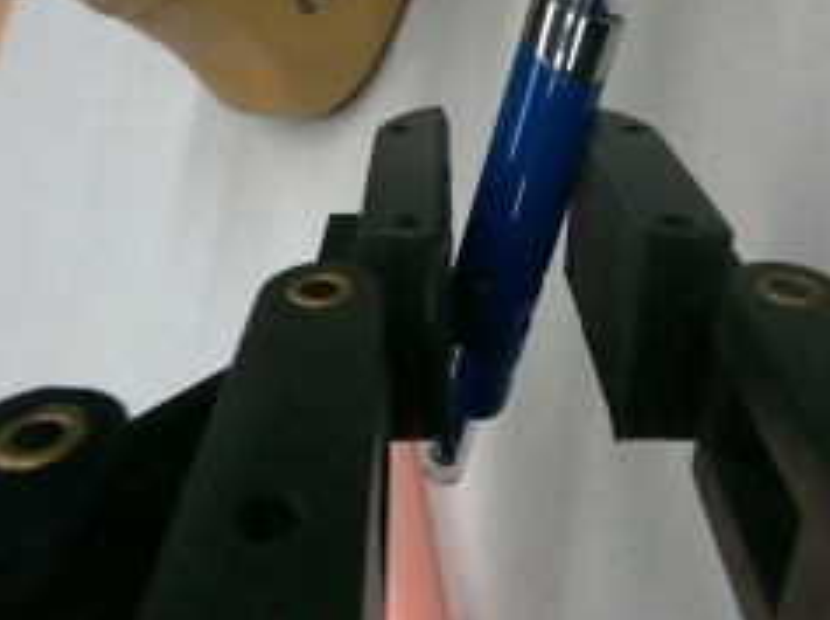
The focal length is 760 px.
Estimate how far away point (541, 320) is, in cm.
16.7
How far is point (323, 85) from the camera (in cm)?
20.7
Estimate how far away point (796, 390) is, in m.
0.062
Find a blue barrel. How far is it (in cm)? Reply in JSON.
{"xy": [537, 120], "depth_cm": 9.5}
